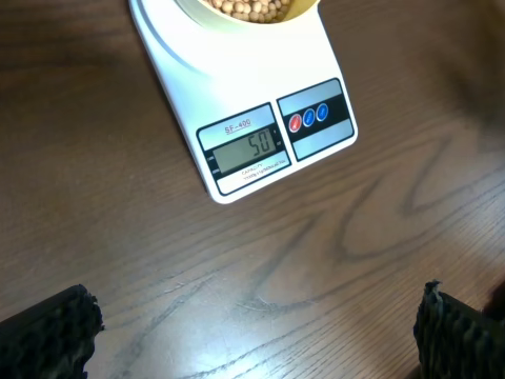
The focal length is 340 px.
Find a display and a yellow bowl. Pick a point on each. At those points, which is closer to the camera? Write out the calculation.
Display: pixel (254, 146), depth ≈ 27.5 cm
Yellow bowl: pixel (209, 17), depth ≈ 21.1 cm
Compare the depths: 21.1 < 27.5
Answer: yellow bowl
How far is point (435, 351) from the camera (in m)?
0.092
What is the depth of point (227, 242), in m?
0.282
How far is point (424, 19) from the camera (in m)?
0.379
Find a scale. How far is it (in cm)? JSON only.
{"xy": [254, 83], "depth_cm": 27.2}
